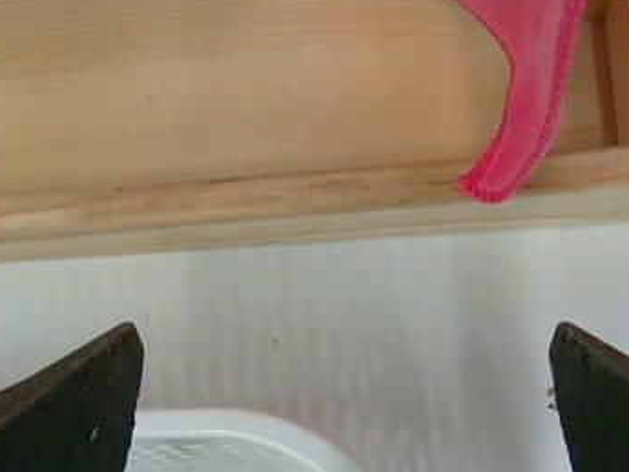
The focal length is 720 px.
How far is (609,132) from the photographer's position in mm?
303

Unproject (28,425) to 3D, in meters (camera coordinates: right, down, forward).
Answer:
(-0.039, 0.026, 0.099)

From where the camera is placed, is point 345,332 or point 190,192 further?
point 345,332

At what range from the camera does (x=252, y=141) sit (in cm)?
34.4

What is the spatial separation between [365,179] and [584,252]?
0.335ft

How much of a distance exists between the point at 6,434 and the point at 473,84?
0.895ft

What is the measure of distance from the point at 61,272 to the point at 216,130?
10.3 centimetres

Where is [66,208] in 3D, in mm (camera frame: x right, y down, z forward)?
(-104, -11, 305)

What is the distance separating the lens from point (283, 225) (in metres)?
0.295

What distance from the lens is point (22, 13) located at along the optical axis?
396 millimetres

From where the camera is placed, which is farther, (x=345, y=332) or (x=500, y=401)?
(x=345, y=332)

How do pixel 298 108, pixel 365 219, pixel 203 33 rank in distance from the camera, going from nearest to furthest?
pixel 365 219, pixel 298 108, pixel 203 33

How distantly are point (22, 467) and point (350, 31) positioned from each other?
286 mm

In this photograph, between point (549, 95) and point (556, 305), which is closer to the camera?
point (549, 95)

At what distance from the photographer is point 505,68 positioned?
0.322 metres

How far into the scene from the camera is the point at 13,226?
12.20 inches

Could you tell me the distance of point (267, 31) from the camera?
0.357 metres

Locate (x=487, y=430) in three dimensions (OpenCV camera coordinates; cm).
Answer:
(7.1, 8.0, 28.9)

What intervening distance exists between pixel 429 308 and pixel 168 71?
0.178 metres

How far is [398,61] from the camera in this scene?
336mm

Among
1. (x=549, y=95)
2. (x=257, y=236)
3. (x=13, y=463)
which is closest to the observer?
(x=13, y=463)

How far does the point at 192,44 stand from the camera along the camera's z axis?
36.5 cm

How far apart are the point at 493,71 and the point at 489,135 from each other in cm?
3.1
